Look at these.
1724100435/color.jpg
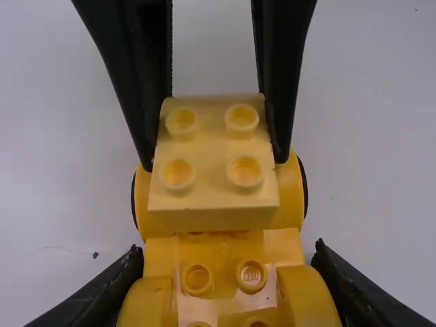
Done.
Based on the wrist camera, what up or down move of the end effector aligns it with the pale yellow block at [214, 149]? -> Up by 4.4cm.
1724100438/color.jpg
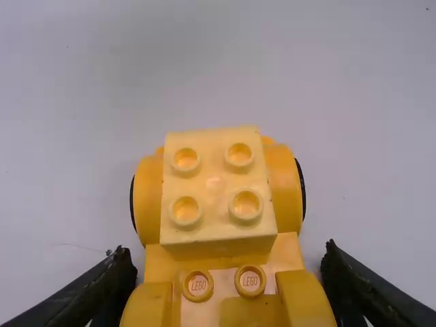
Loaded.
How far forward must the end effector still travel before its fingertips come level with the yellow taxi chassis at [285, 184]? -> About 0.7cm.
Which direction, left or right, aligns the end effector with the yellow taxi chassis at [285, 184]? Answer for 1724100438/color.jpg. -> Right.
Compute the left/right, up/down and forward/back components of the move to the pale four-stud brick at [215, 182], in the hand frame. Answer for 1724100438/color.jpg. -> Left by 0.3cm, up by 3.4cm, back by 0.2cm.
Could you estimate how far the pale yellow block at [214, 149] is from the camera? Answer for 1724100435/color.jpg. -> About 7.5cm.
